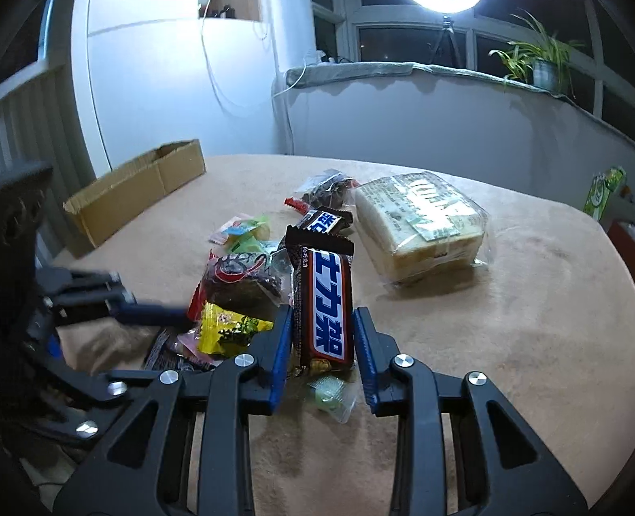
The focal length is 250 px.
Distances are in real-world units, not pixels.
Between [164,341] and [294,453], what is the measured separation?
0.097 m

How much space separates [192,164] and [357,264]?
0.353 meters

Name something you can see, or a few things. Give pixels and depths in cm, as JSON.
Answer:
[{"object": "chocolate bar", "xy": [325, 302], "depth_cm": 11.0}, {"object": "cardboard box", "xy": [137, 193], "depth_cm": 29.1}, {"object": "wrapped bread pack", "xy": [420, 225], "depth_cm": 16.3}]

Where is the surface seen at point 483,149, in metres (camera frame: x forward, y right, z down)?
(0.554, 0.480, -0.311)

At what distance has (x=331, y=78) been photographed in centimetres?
63.6

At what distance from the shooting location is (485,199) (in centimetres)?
24.9

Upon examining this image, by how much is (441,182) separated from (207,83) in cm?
63.0

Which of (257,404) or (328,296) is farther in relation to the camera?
(328,296)

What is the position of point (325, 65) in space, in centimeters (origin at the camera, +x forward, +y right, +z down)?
(61.3, 2.5, -60.1)

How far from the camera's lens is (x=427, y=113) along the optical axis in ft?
1.896

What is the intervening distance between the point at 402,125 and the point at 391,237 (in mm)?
639

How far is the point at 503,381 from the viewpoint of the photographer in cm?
9.6

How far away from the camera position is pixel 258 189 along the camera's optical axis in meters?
0.312

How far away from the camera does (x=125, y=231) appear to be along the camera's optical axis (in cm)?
26.9

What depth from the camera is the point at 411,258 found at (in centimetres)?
15.0

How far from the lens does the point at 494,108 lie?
467 mm

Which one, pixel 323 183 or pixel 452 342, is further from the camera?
pixel 323 183

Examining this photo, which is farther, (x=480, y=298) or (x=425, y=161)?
(x=425, y=161)
